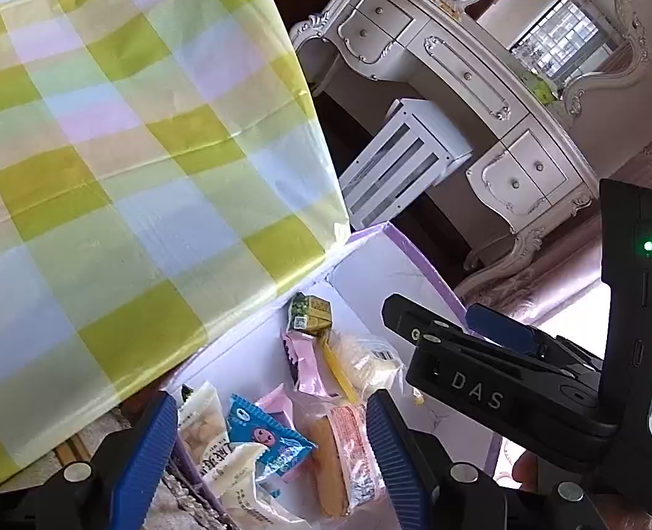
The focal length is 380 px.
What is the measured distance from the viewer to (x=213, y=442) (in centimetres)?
22.4

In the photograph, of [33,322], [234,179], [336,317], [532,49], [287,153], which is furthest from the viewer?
[532,49]

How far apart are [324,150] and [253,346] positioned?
0.628 ft

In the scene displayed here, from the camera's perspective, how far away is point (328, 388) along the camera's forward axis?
0.35 meters

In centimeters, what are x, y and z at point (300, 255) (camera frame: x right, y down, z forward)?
(-1.7, -0.7, 25.2)

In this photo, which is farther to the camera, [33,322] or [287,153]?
[287,153]

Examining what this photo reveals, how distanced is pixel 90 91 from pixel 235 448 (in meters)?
0.28

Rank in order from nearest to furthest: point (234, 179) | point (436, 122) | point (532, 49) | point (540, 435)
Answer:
point (540, 435) < point (234, 179) < point (436, 122) < point (532, 49)

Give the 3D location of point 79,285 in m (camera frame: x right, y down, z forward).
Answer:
(-0.114, 0.007, 0.151)

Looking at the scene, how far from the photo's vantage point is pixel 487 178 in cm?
119.1

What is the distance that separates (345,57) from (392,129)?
1.279 feet

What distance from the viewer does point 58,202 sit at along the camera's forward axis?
0.17m

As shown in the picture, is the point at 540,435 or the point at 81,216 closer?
the point at 540,435

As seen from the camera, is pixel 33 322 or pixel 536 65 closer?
pixel 33 322

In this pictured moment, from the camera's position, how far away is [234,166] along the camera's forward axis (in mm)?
259

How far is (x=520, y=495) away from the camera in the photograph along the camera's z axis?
70mm

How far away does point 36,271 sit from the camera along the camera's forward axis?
14.0 cm

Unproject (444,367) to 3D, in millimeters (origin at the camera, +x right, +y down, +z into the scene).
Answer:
(45, 37, 133)

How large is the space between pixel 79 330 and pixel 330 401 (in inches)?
9.35

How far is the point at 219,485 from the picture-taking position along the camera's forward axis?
21.3 centimetres

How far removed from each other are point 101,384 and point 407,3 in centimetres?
138.2

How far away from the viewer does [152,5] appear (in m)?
0.24

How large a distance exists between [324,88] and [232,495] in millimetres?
1915
